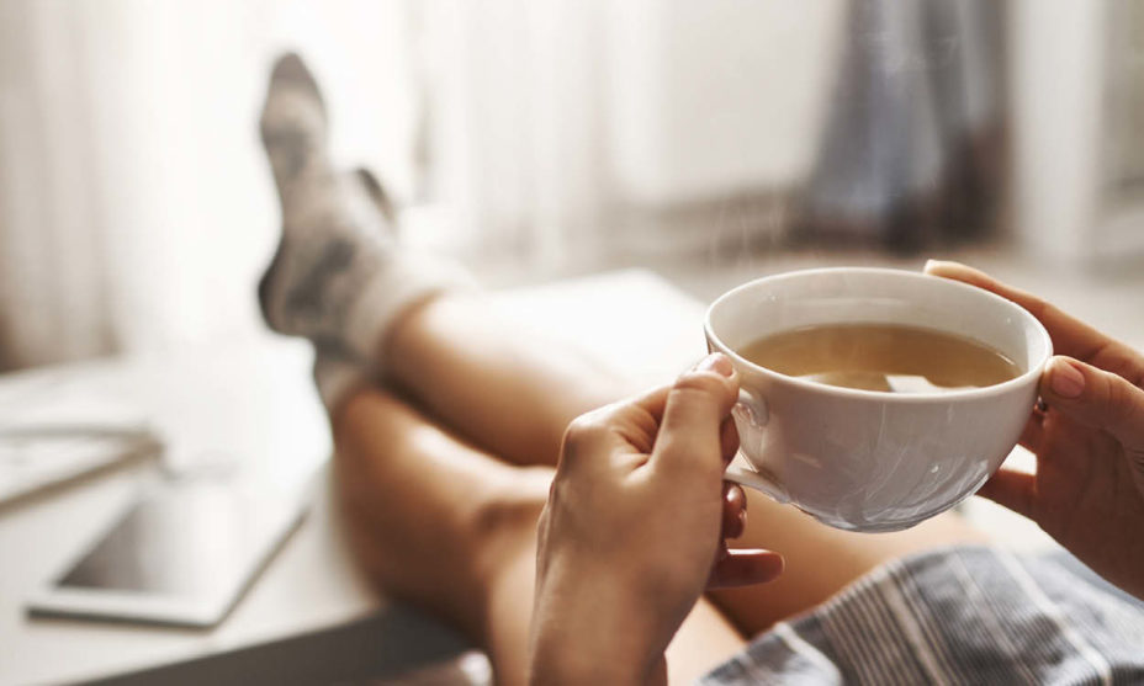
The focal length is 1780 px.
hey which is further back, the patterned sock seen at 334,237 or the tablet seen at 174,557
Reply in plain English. Of the pair the patterned sock seen at 334,237 and the tablet seen at 174,557, the one farther out is the patterned sock.
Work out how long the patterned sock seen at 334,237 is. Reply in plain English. The longest visible dimension of the patterned sock seen at 334,237 is 9.1 in.
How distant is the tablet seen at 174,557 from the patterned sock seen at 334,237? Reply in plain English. The patterned sock seen at 334,237 and the tablet seen at 174,557 are 11.6 in apart.
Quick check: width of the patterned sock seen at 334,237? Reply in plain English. The patterned sock seen at 334,237 measures 4.1 in across.
